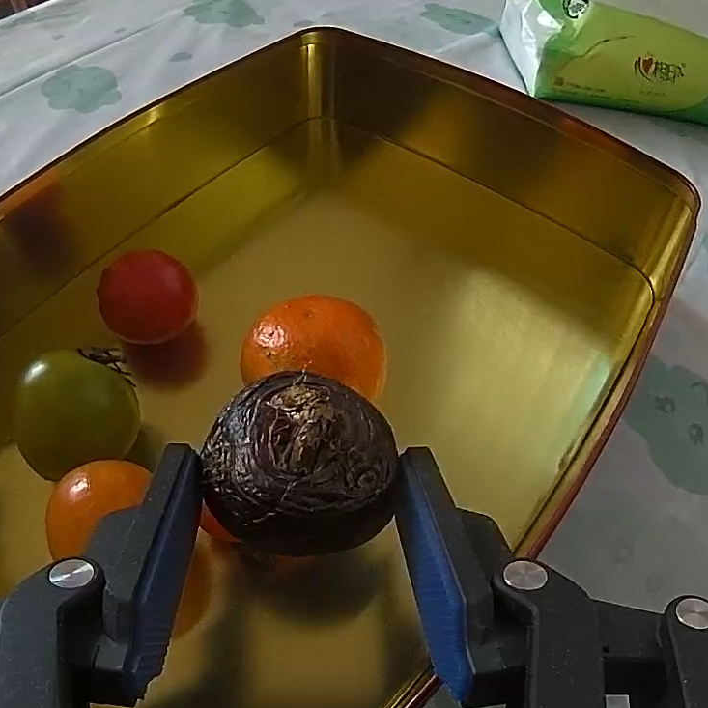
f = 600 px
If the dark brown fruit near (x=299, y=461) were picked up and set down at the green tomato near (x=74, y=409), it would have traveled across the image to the left.
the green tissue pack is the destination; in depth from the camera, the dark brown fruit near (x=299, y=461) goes farther
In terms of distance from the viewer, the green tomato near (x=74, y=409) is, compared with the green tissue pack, closer.
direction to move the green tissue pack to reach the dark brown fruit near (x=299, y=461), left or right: left
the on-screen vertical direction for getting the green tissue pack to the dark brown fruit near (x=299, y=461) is down
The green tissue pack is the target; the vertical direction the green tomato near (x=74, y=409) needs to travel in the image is up.
